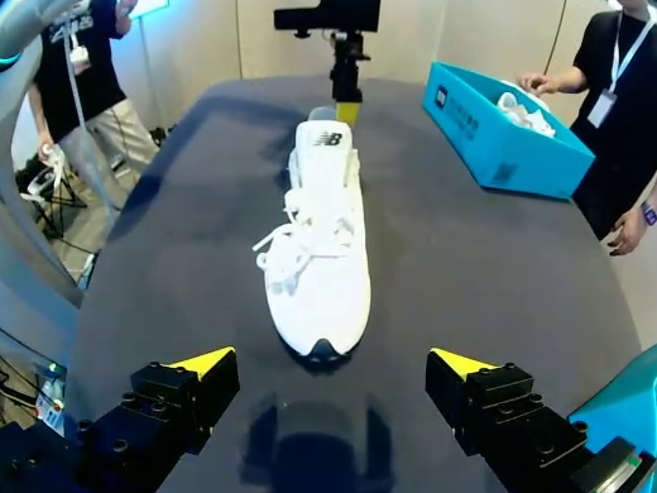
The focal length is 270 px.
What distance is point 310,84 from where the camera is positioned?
2.296ft

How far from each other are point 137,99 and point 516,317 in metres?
2.549

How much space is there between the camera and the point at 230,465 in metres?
0.169

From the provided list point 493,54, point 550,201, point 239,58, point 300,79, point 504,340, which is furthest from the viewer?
point 239,58

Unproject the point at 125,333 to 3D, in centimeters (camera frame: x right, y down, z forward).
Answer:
(-24.4, 10.0, 23.7)

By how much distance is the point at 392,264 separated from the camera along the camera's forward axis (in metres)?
0.313

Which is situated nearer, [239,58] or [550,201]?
[550,201]

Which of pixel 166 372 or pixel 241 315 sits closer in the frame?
pixel 166 372

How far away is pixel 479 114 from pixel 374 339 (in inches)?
17.09

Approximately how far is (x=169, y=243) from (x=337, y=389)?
28.3 cm

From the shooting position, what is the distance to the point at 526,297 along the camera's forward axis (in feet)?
0.940

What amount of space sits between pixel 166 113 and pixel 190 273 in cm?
221.7

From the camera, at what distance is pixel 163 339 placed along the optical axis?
240mm

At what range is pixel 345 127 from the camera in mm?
294

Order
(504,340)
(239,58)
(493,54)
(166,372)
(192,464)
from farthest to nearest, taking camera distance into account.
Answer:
(239,58)
(493,54)
(504,340)
(192,464)
(166,372)

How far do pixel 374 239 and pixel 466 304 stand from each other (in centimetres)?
14.1

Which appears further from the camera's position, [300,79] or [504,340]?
[300,79]

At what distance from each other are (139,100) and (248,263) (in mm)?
2265

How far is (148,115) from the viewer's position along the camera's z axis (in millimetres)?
1687

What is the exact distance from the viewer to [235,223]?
0.344m

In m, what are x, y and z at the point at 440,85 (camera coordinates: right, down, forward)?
(0.265, -0.391, 0.515)

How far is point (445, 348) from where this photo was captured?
249mm

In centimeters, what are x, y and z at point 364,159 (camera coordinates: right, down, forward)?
(6.2, -15.1, 44.3)
